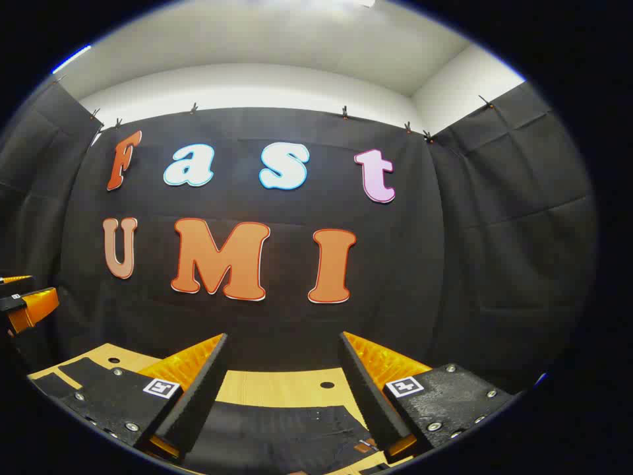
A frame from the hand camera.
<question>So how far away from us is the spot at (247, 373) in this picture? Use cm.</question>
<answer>64.0 cm.</answer>
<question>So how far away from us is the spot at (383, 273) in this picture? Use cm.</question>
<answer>82.8 cm.</answer>
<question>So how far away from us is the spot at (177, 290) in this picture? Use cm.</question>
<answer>62.3 cm.</answer>
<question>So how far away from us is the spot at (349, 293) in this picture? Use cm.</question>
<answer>78.1 cm.</answer>
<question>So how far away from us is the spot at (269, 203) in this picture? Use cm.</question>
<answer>75.0 cm.</answer>
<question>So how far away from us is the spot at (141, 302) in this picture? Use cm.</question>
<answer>58.0 cm.</answer>
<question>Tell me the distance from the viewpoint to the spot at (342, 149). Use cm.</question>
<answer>86.9 cm.</answer>
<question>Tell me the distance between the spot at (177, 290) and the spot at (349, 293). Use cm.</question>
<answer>64.8 cm.</answer>
